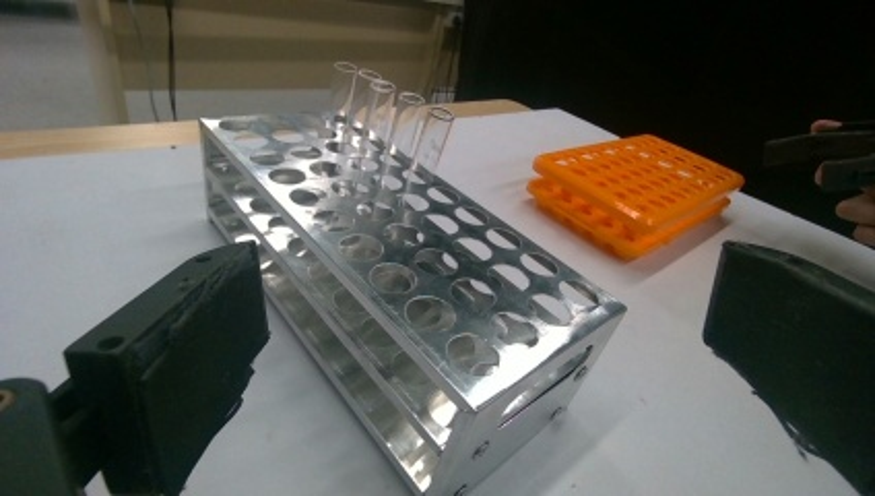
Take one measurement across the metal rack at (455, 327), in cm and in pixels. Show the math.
Physical size ≈ 11.9 cm
Edge pixels: (316, 361), (441, 181)
Size in the image = √((441 − 316)² + (361 − 181)²) = 219 px
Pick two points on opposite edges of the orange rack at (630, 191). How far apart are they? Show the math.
Physical size ≈ 15.9 cm
Edge pixels: (544, 155), (697, 223)
Size in the image = √((697 − 544)² + (223 − 155)²) = 167 px
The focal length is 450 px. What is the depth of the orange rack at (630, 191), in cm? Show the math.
Distance = focal length × physical size / size in the image = 450 × 15.9 / 167 = 42.8 cm
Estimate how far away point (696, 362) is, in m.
0.29
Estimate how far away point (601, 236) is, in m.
0.38
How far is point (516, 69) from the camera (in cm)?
154.1
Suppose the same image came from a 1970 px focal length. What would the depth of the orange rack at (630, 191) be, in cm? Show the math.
Distance = focal length × physical size / size in the image = 1970 × 15.9 / 167 = 187.6 cm
